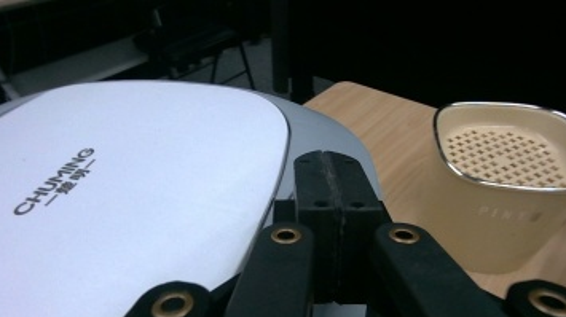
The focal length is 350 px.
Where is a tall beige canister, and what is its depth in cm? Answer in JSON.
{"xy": [517, 168], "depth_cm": 34.1}
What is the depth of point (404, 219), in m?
0.44
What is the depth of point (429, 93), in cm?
119.4
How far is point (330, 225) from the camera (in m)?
0.08
